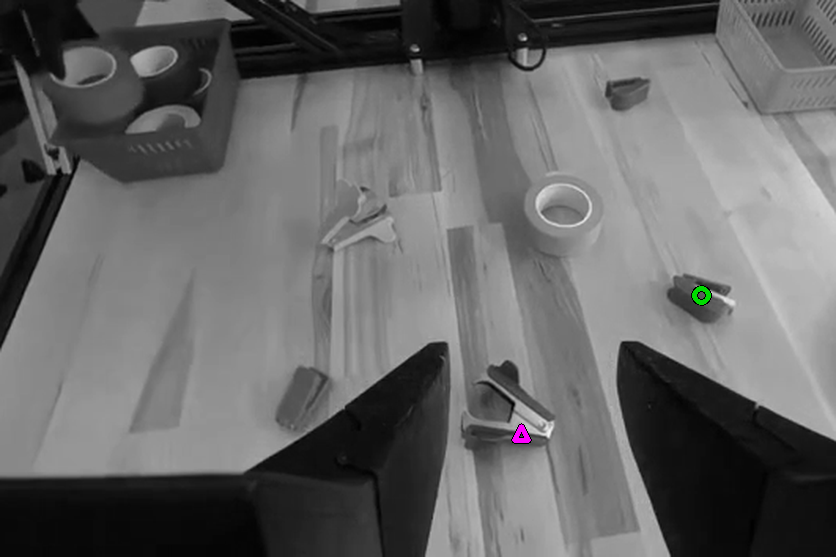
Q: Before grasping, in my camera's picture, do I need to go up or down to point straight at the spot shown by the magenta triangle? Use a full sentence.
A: Pointing the TCP at the spot shown by the magenta triangle means moving it in the image down.
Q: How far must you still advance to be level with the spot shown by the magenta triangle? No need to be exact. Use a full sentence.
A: Along the tool axis, the spot shown by the magenta triangle sits beyond the tool tip by 15 centimetres.
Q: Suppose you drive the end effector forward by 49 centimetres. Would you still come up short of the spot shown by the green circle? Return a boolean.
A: false
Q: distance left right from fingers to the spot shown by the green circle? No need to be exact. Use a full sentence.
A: Measured sideways from the fingers, the position of the spot shown by the green circle is 13 centimetres to the right.
